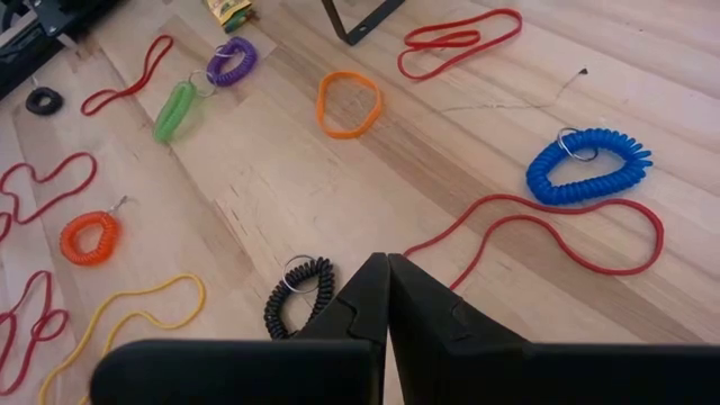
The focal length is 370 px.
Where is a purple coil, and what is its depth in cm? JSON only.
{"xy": [239, 45], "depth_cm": 34.7}
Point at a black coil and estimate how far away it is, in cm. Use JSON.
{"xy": [318, 268], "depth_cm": 22.1}
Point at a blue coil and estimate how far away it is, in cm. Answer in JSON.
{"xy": [599, 138], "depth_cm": 19.7}
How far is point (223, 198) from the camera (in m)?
0.28
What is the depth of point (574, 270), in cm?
18.3
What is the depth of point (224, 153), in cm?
29.7
